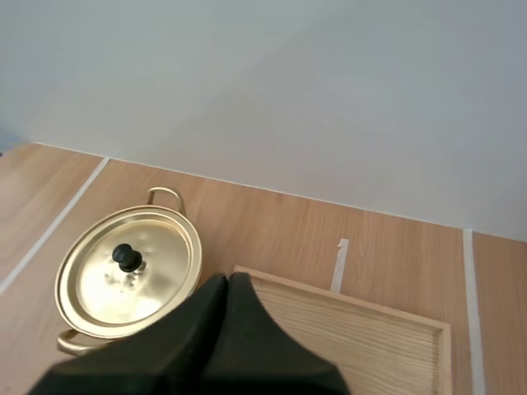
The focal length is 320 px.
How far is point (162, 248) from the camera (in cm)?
38.8
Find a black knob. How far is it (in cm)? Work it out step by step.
Pixel: (128, 259)
Endpoints: (116, 247), (137, 268)
Apparent span = √((137 - 116)² + (268 - 247)²) = 30 px
True span ≈ 3.4 cm
Distance from the camera = focal length × true span / apparent span = 320 × 3.4 / 30 = 36.3 cm
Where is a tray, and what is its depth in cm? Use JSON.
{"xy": [387, 350], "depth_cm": 35.8}
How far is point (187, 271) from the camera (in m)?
0.366
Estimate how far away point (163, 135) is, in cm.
49.2
